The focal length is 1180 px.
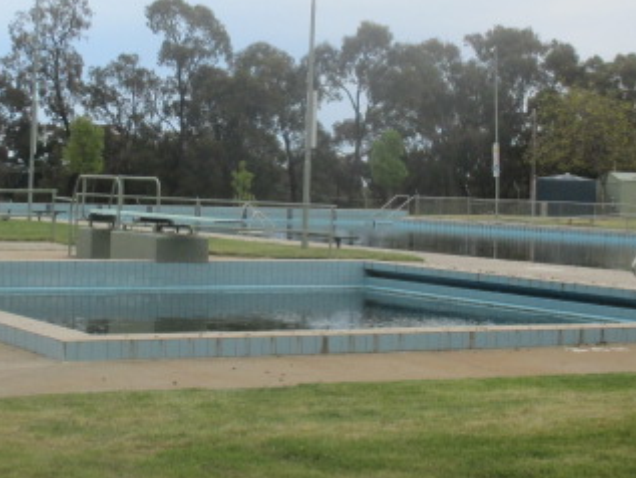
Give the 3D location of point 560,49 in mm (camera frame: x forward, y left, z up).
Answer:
(63018, -13042, 10191)

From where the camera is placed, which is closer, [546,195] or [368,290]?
[368,290]

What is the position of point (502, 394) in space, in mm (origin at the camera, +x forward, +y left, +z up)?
(7227, -1129, -950)

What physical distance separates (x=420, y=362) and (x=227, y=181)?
4653 cm

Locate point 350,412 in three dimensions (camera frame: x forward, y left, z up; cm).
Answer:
(645, -17, -95)

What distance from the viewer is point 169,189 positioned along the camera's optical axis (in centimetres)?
5538

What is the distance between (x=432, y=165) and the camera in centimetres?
6266

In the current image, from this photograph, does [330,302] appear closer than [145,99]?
Yes

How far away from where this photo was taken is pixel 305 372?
8394 mm

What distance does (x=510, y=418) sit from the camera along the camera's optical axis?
6218 mm

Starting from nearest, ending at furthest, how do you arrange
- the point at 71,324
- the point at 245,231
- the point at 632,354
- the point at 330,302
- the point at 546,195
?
1. the point at 632,354
2. the point at 71,324
3. the point at 330,302
4. the point at 245,231
5. the point at 546,195

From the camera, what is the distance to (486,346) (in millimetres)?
10015

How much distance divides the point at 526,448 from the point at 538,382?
2.54 meters

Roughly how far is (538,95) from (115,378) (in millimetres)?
56214

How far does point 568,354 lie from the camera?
969cm

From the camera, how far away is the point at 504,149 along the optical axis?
205 ft

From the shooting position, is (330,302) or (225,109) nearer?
(330,302)

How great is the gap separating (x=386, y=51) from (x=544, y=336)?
175 ft

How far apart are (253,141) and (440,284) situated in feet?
127

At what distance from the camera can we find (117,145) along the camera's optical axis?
54492 millimetres

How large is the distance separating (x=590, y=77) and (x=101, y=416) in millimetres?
58590

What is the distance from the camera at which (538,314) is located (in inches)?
652

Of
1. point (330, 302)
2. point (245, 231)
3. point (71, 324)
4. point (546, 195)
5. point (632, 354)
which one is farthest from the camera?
point (546, 195)
